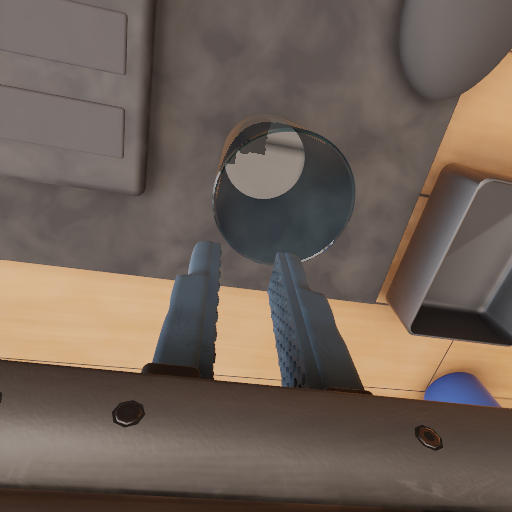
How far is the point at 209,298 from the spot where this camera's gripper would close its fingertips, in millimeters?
45

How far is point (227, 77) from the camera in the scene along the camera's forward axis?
0.845ft

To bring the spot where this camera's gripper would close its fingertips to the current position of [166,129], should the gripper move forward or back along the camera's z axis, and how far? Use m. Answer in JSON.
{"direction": "forward", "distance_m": 0.118}

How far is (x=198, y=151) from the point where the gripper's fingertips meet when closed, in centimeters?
15.9

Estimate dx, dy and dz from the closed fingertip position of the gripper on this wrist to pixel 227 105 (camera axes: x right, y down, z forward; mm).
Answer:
(-17, -117, 114)

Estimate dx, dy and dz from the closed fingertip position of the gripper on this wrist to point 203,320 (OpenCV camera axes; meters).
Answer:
(-0.010, 0.013, -0.054)

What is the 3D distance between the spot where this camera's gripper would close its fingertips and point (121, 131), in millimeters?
161

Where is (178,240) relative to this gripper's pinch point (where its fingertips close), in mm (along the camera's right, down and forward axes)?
(-63, -18, 161)

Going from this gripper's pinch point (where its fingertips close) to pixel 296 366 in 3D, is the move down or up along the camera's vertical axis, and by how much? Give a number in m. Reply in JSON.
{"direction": "down", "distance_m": 0.025}

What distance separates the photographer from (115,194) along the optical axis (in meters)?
0.290

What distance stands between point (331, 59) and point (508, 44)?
116mm

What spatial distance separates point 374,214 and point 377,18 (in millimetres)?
147

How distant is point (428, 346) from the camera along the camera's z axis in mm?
413

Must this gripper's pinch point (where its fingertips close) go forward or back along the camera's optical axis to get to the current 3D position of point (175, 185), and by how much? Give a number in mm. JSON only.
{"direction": "forward", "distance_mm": 138}

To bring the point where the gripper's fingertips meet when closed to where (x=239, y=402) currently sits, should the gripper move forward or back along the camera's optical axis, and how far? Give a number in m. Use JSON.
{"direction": "back", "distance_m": 0.092}

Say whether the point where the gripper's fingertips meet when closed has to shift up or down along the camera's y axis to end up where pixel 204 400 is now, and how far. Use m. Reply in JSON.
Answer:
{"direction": "down", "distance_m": 0.019}

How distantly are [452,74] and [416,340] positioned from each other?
27.8 cm

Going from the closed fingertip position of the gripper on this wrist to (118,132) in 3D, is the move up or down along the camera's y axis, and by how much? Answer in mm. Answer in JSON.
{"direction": "up", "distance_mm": 91}

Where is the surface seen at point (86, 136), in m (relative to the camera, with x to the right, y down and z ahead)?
(-0.118, -0.083, 0.250)

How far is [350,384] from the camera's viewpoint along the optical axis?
3.44 inches
